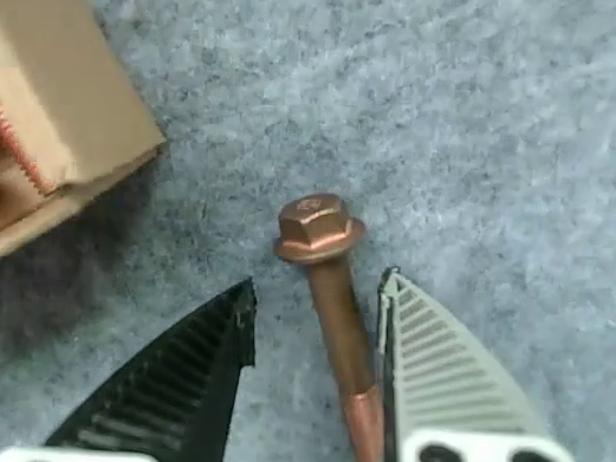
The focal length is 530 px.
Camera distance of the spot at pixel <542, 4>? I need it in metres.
0.115 metres
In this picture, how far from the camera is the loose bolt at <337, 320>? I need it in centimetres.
12.2 centimetres
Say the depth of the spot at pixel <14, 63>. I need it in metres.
0.065 metres
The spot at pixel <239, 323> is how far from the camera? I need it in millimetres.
118 millimetres
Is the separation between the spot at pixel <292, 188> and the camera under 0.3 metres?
Yes
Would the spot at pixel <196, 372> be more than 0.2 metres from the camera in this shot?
No
